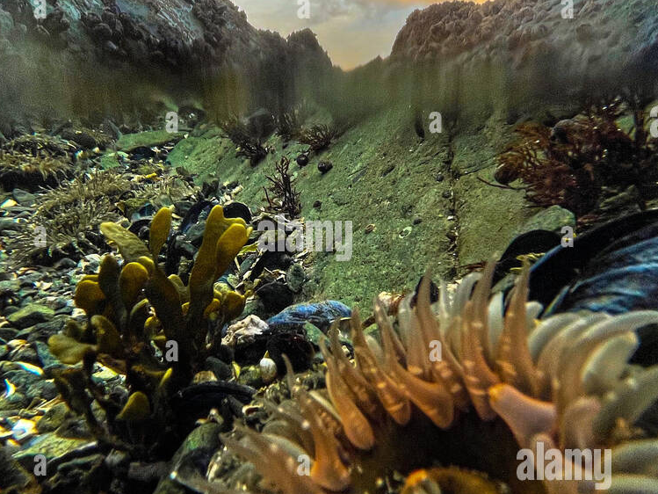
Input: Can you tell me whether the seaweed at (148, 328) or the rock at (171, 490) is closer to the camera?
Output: The rock
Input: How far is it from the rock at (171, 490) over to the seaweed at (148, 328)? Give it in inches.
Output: 2.9 in
